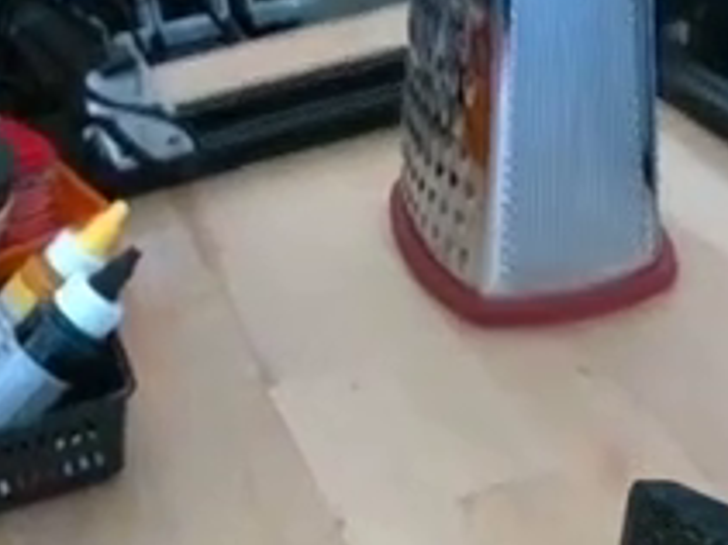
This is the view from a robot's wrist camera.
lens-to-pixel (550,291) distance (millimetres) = 548
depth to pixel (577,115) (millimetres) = 508
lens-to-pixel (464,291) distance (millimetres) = 554
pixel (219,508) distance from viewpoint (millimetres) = 459
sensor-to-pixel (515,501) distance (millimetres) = 453
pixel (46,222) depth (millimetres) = 572
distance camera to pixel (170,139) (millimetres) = 684
